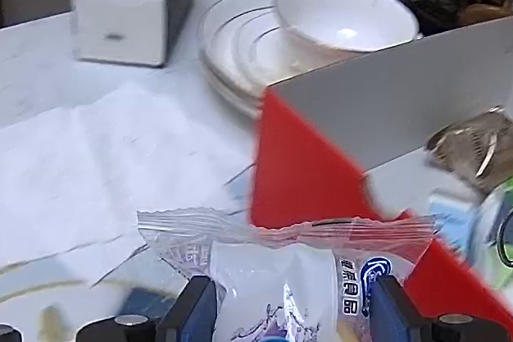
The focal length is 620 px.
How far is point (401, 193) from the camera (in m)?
0.452
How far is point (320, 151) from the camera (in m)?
0.321
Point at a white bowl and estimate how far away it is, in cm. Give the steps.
Pixel: (329, 13)
Edge pixels: (275, 10), (417, 27)
Apparent size = √((417 - 275)² + (27 - 10)²) = 143 px
Physical size ≈ 11.5 cm
Depth = focal length · physical size / apparent size = 620 · 11.5 / 143 = 49.9 cm
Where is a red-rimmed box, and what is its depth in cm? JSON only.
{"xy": [365, 120], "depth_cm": 42.7}
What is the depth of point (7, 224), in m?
0.380
